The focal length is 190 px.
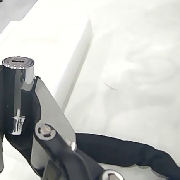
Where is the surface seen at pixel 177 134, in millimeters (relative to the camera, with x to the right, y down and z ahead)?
(104, 55, 278)

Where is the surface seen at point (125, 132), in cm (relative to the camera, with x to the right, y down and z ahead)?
(4.5, 5.8, 28.2)

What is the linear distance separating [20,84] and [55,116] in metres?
0.030

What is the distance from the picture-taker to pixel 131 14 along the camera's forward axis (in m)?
0.450

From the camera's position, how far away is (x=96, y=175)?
83mm

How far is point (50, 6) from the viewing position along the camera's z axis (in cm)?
53.7

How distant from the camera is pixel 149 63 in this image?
1.171 feet

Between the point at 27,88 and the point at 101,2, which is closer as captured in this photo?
the point at 27,88

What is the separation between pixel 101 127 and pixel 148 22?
0.250 meters

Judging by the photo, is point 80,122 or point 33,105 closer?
point 33,105

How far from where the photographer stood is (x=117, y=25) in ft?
1.421

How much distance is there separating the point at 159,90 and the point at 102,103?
8.2 centimetres

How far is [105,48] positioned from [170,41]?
0.345 ft

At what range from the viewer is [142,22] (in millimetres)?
428

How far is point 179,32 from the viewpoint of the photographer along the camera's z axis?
1.297 feet

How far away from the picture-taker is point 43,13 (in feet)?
1.705

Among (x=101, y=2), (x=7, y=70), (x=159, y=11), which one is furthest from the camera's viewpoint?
(x=101, y=2)

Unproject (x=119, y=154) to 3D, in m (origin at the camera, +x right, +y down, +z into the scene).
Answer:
(0.034, 0.078, 0.250)

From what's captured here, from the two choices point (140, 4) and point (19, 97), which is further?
point (140, 4)

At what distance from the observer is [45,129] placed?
0.087m

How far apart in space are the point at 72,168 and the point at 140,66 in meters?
0.302

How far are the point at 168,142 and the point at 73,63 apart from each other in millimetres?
175

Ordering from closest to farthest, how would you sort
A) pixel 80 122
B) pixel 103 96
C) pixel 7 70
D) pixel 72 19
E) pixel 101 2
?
pixel 7 70 → pixel 80 122 → pixel 103 96 → pixel 72 19 → pixel 101 2
